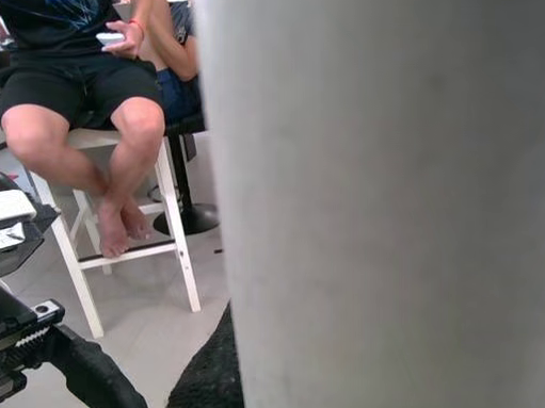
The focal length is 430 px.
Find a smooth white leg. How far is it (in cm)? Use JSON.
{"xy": [169, 195], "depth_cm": 110.1}
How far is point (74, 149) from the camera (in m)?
0.977
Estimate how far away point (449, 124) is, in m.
0.045
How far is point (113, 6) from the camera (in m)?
1.043
